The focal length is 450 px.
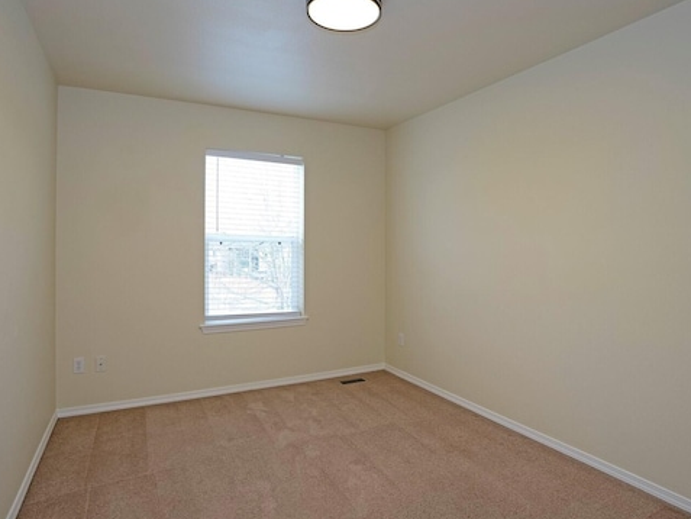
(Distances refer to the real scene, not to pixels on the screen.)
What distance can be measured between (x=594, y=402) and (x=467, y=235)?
149 centimetres

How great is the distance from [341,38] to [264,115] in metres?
1.66

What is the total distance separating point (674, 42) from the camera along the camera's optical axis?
2231 millimetres

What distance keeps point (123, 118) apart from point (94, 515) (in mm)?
2801

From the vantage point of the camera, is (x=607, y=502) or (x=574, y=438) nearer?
(x=607, y=502)

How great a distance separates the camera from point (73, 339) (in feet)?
11.5

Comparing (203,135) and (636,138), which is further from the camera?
(203,135)

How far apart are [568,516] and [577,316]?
111cm

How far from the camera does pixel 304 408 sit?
3626 millimetres

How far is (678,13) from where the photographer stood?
220 centimetres

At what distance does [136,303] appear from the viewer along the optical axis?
3.70 meters

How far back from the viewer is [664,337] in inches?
91.6

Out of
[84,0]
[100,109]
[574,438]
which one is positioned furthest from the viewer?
[100,109]

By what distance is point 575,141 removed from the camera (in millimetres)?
2745

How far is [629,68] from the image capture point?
2.44 meters

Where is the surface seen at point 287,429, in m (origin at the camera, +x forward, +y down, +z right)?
(3.21, 1.19, -0.40)

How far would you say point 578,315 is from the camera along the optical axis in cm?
276

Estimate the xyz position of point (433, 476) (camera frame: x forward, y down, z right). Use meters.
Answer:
(2.58, 1.22, 0.50)

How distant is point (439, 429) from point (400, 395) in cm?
76

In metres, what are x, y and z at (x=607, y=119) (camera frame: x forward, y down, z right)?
(2.56, -0.81, 1.52)

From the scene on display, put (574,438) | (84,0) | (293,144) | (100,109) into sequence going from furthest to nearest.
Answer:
(293,144) → (100,109) → (574,438) → (84,0)

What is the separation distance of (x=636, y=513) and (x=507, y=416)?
110 centimetres

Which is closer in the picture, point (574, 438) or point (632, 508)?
point (632, 508)
